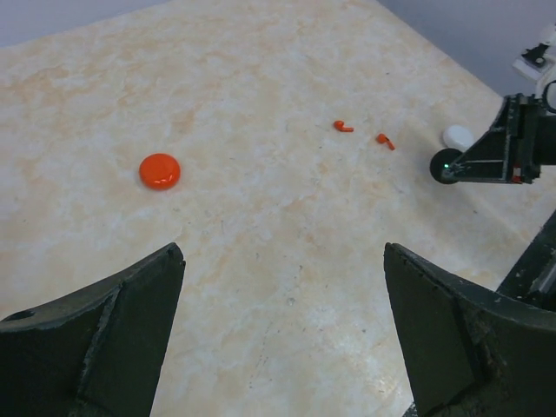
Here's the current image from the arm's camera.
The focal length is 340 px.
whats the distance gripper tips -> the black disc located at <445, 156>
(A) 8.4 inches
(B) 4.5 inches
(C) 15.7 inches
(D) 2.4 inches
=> C
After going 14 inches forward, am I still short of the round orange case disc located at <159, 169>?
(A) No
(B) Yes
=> A
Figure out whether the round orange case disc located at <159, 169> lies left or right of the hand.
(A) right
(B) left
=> B
